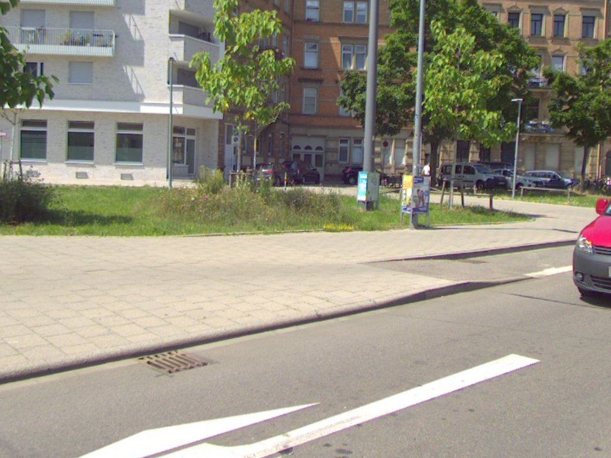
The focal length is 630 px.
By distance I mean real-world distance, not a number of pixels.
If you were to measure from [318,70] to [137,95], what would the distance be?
2015cm

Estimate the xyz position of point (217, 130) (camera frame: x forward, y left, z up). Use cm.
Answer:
(3843, 553, 588)

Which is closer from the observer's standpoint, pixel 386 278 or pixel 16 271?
pixel 16 271

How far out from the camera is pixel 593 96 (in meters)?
38.0

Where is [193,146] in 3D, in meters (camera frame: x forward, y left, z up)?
(38.75, 7.06, 5.01)

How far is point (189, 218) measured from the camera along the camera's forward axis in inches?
551

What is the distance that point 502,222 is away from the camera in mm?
18508

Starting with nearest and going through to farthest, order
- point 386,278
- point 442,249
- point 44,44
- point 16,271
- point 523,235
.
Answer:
1. point 16,271
2. point 386,278
3. point 442,249
4. point 523,235
5. point 44,44

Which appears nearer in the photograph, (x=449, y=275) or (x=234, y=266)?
(x=234, y=266)

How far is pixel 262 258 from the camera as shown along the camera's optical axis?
9633 millimetres

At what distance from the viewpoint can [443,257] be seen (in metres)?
11.9

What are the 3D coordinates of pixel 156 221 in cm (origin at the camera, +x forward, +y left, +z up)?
(1337, 323, 15)

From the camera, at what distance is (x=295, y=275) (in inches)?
332

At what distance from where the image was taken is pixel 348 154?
52117 millimetres

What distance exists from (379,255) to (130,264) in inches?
179

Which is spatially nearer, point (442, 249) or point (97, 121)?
point (442, 249)

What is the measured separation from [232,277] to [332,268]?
175 centimetres

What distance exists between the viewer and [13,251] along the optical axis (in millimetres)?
8501

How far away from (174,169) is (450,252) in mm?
26933

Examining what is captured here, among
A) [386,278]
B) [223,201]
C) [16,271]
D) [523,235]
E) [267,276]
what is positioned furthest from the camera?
[523,235]

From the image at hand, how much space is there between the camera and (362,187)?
20377mm

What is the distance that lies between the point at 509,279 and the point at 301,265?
3.10 meters

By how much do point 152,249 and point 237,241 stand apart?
1.86m
